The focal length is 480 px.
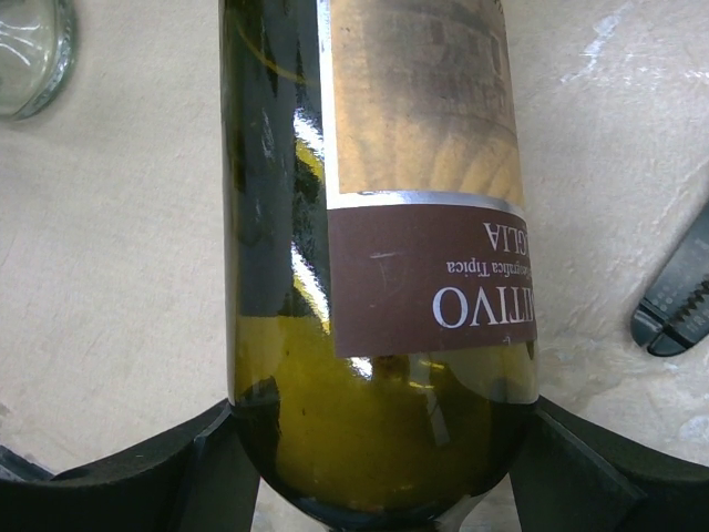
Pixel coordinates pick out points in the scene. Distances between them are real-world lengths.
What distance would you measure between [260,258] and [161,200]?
0.462 feet

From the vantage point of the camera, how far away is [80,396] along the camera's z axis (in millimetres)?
237

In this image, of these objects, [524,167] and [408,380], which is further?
[524,167]

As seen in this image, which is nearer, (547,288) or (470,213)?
(470,213)

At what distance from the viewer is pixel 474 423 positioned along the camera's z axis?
3.52 inches

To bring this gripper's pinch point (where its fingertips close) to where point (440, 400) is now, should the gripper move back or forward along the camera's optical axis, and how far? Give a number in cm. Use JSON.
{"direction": "back", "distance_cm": 5.9}

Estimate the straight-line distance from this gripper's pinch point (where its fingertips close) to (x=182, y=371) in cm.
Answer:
10.7

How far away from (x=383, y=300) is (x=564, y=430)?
45 mm

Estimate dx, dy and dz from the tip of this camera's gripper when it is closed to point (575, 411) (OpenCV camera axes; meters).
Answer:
(0.062, 0.009, 0.004)

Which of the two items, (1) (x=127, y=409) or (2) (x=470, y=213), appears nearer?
(2) (x=470, y=213)

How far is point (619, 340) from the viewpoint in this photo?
144 mm

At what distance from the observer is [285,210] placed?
0.093 m

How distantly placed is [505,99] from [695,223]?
7.4 centimetres

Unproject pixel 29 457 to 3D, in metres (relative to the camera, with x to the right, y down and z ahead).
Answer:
(-0.163, 0.096, 0.251)

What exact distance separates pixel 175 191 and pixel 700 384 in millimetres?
208

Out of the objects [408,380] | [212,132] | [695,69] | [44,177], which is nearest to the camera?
[408,380]

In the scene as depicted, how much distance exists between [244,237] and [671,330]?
121mm

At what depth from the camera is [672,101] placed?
0.138 metres

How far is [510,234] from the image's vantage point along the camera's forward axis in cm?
9.8

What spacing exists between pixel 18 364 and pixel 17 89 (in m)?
0.136

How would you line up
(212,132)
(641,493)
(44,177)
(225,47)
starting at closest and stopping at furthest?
1. (641,493)
2. (225,47)
3. (212,132)
4. (44,177)

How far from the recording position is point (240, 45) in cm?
10.5

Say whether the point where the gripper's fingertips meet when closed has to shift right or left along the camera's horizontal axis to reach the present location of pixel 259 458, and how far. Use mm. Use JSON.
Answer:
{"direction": "left", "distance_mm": 28}

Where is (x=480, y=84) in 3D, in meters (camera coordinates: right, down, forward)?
(0.027, -0.038, 0.099)

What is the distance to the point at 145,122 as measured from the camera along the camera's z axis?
0.221 metres

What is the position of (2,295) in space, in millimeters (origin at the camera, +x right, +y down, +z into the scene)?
(-179, 15, 259)

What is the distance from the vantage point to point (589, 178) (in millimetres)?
148
